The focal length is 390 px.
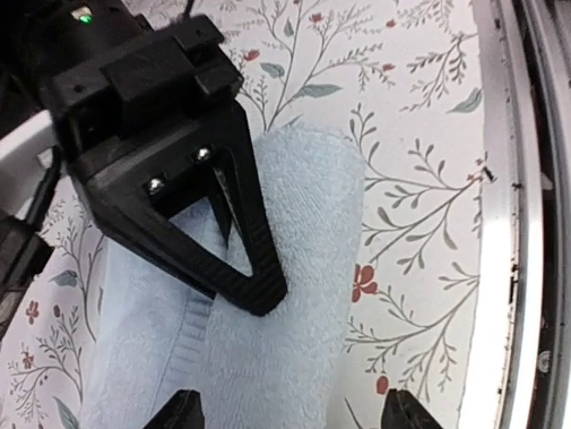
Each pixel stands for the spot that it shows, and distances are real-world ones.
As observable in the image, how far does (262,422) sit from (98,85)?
126mm

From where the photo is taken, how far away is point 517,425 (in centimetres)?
13.5

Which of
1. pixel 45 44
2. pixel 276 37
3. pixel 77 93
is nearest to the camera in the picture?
pixel 77 93

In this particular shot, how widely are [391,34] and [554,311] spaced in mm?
196

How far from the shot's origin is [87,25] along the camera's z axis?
125mm

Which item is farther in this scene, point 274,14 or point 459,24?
point 274,14

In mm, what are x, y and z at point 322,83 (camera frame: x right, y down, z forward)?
(23, -82, 232)

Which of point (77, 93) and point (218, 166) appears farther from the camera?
point (218, 166)

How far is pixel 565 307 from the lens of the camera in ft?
0.472

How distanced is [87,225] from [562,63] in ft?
1.095

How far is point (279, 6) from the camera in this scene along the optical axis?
0.279 meters

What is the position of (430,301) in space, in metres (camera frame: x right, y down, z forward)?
(0.065, 0.039, 0.163)

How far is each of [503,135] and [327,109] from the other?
103 mm

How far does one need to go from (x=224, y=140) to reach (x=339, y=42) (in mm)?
152

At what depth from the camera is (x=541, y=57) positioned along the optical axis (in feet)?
0.653

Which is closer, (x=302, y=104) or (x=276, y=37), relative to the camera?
(x=302, y=104)

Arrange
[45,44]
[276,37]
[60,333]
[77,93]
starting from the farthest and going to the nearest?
[276,37], [60,333], [45,44], [77,93]

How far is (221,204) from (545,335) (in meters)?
0.164

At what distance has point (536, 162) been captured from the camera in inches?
6.94

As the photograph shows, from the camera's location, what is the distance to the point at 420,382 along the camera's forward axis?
5.90 inches

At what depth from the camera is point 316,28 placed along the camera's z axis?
0.838 ft

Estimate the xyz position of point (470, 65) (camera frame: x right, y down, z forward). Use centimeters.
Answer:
(11.3, -9.2, 20.6)

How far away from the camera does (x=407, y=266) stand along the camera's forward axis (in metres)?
0.172
